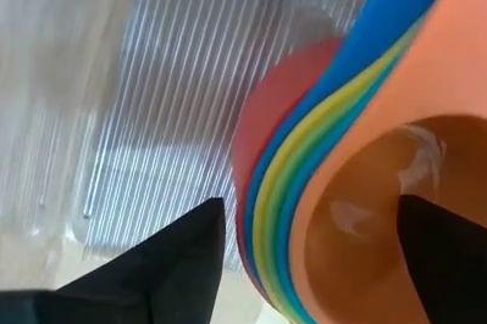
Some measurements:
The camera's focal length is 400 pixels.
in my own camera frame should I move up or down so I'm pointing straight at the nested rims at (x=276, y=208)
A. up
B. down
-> A. up
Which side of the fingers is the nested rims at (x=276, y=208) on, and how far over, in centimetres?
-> left 1.0 centimeters
